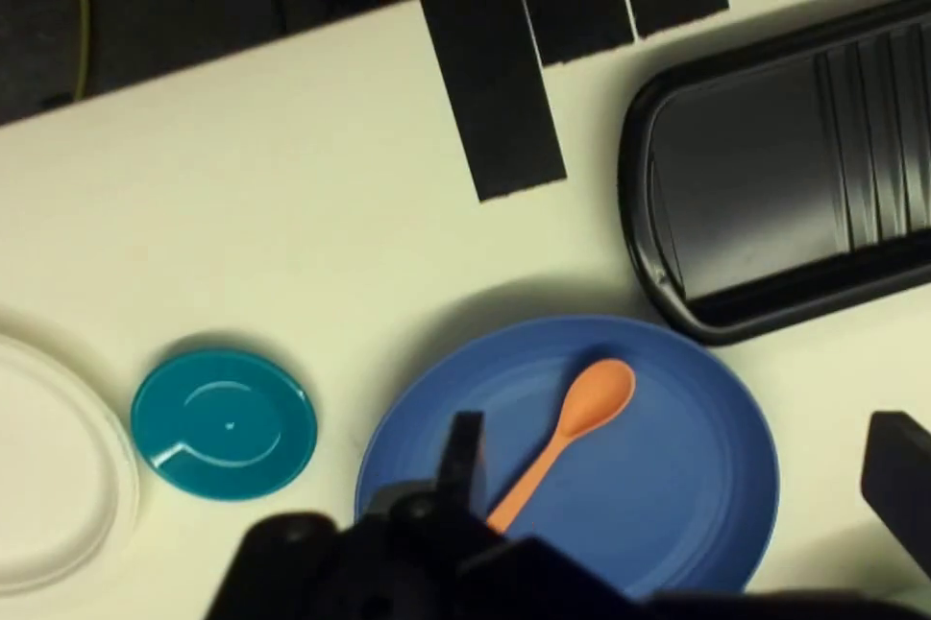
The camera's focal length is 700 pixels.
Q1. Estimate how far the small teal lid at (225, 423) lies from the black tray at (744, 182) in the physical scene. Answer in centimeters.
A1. 32.4 cm

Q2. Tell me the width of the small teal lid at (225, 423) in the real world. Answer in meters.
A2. 0.099 m

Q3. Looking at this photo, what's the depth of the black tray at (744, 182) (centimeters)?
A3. 39.7 cm

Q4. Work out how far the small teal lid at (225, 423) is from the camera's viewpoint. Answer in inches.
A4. 15.8 in

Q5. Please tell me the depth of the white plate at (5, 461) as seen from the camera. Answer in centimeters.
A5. 40.1 cm

